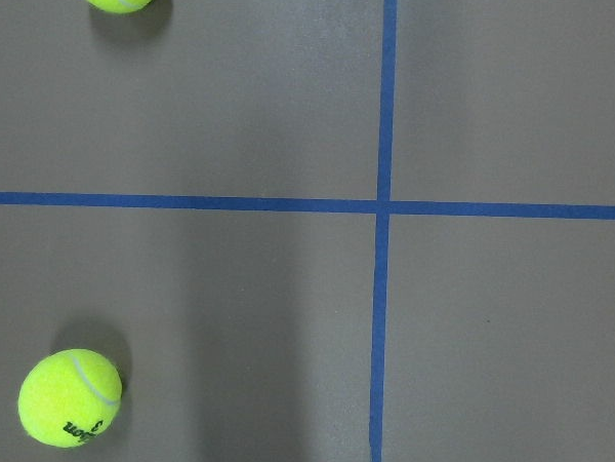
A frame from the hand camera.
### What's the camera depth reading for the point at 325,264?
369 mm.

### Determine the distance from the point at 325,264 to the point at 409,156.
105 mm.

### What's the z-distance of the point at 105,273 from the camera?
381 mm.

### Please verify whether the lens is less than 600 mm from the point at 96,224. (Y/N)
Y.

### does the point at 272,418 exceed 200 mm in distance from the camera
(Y/N)
Y.

### Along the viewing direction, how far away is the point at 409,156?
363 mm.

### Estimate the distance that separates the point at 385,30 and the point at 272,418.
314 mm.

### What is the Euclidean distance between the point at 105,273 and the point at 96,224?
40 mm.

